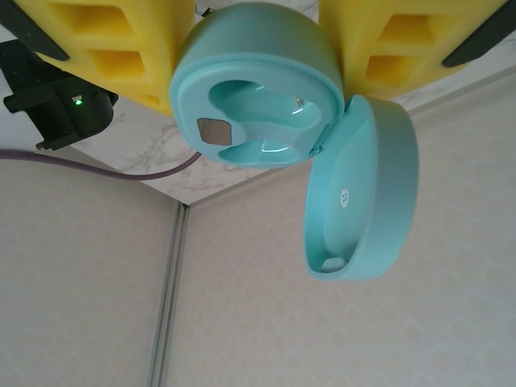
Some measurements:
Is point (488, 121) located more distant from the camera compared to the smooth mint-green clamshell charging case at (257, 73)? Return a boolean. true
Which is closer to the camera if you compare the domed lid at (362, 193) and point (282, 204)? domed lid at (362, 193)
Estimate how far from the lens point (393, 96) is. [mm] 72
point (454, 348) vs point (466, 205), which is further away point (466, 205)
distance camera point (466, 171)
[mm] 539
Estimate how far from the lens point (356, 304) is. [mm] 561
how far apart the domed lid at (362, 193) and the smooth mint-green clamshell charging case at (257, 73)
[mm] 41
